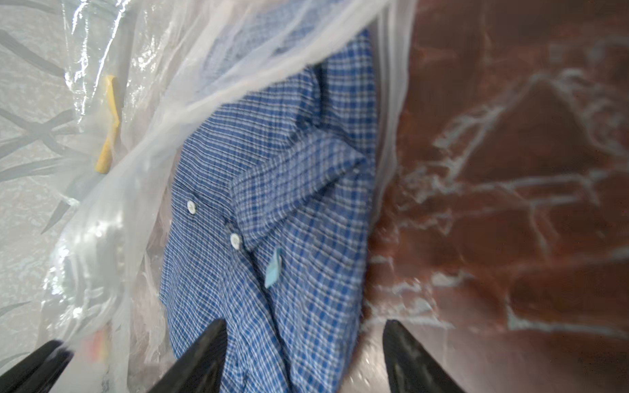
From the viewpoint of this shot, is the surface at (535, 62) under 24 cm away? yes
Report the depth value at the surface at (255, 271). 18 cm
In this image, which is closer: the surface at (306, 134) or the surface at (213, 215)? the surface at (306, 134)
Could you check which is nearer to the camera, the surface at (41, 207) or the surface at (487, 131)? the surface at (487, 131)
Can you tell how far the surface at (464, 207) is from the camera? 11 cm
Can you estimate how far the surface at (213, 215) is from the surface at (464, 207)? 20 cm
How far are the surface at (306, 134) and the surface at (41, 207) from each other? 75 cm
